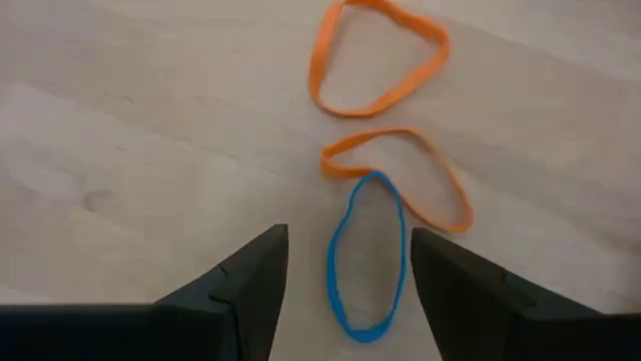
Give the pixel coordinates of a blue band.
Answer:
[366, 255]

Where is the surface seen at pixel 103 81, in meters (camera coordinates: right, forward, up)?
(-0.104, 0.153, 0.048)

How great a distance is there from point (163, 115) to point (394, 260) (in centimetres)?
12.7

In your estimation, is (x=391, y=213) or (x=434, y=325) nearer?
(x=434, y=325)

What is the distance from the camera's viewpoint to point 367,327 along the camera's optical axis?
148mm

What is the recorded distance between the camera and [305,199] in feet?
0.490

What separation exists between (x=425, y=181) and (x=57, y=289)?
0.181m

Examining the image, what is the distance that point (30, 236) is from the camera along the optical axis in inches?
6.05

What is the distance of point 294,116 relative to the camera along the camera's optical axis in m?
0.150

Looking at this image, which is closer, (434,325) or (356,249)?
(434,325)

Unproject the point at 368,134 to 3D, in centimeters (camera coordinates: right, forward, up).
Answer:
(2.1, 14.7, 2.2)

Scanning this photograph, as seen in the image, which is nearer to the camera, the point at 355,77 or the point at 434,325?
the point at 434,325

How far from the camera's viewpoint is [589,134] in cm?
14.5

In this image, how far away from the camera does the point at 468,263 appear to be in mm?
78

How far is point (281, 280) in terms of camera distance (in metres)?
0.094

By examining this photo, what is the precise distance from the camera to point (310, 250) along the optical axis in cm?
14.9

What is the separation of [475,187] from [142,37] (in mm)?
170

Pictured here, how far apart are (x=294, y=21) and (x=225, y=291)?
13.0 cm
